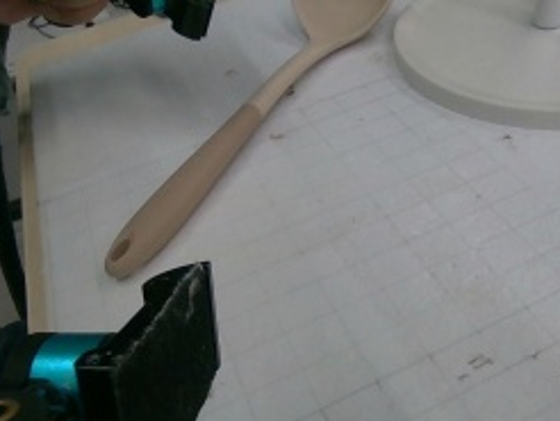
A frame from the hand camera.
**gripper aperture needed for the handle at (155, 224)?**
2.1cm

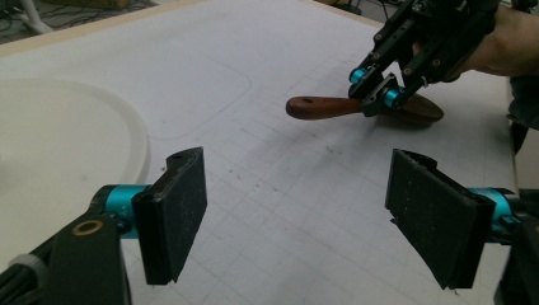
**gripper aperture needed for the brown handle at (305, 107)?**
1.8cm

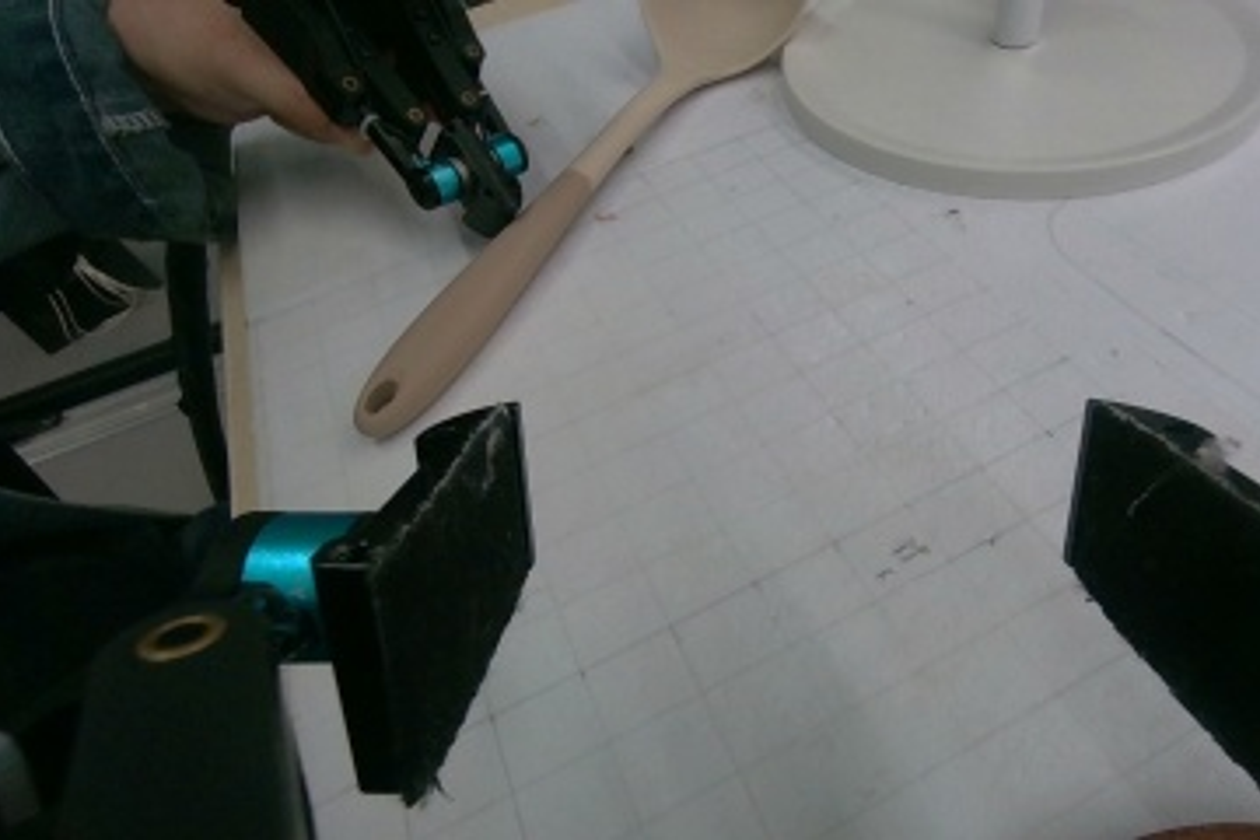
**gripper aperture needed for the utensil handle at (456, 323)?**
2.3cm

